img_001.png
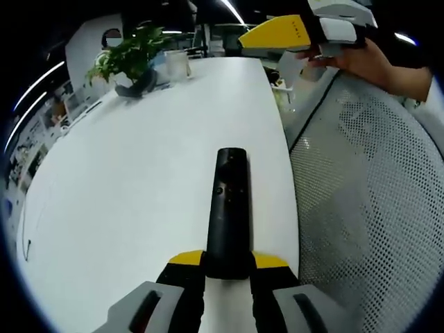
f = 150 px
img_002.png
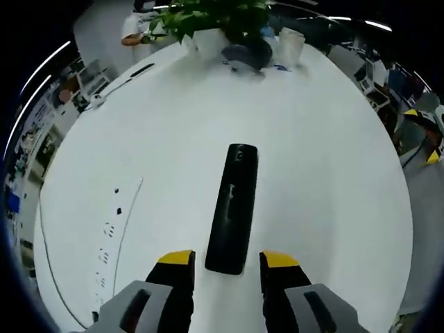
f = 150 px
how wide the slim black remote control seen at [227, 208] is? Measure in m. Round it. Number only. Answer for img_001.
0.04
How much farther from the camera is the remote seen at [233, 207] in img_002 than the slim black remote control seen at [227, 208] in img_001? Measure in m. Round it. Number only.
0.03
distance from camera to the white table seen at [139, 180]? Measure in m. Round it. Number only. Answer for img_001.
0.18
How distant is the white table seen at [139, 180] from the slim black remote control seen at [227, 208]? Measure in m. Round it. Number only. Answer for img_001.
0.13
